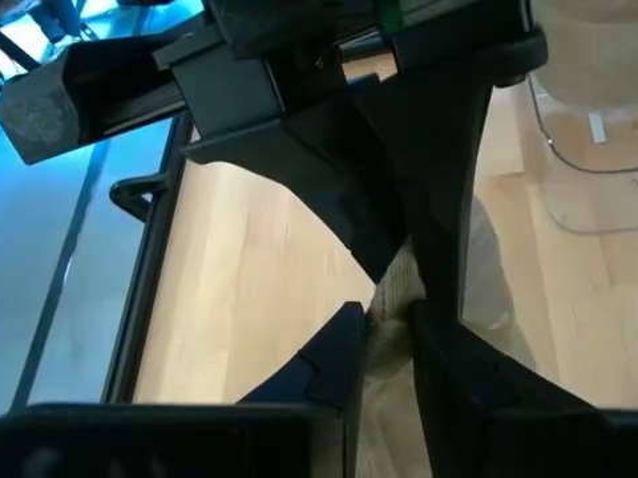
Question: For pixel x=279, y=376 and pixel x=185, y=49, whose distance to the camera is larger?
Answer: Pixel x=185, y=49

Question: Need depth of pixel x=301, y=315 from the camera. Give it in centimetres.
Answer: ~40.3 centimeters

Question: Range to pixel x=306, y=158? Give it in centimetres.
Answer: ~10.4 centimeters

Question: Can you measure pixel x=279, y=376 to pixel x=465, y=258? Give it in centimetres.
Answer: ~5.9 centimeters

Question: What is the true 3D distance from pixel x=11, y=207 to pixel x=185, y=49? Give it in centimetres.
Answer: ~252.0 centimeters

